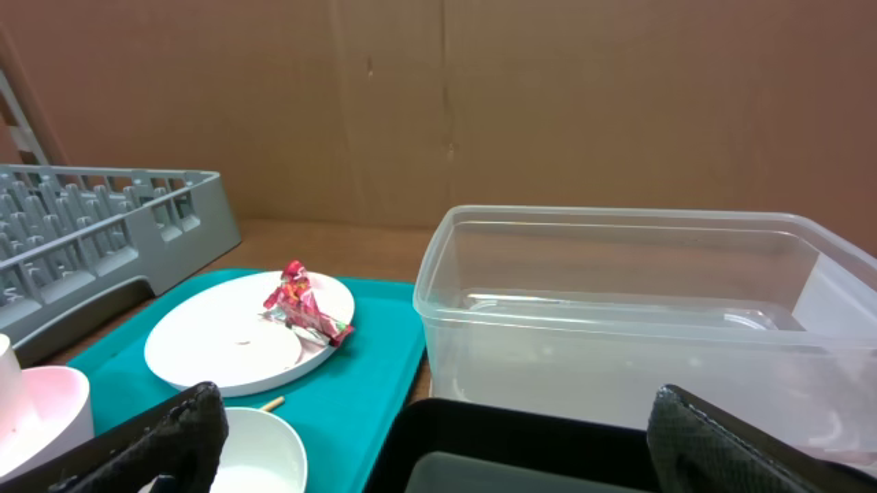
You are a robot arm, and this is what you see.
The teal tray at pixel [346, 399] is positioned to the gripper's left.
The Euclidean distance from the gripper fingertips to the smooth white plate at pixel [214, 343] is 38 centimetres.
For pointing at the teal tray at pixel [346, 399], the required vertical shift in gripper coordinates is down.
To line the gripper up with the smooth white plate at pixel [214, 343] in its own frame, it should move 21 centimetres to the left and 18 centimetres down.
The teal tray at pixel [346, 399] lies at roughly 35 centimetres from the camera.
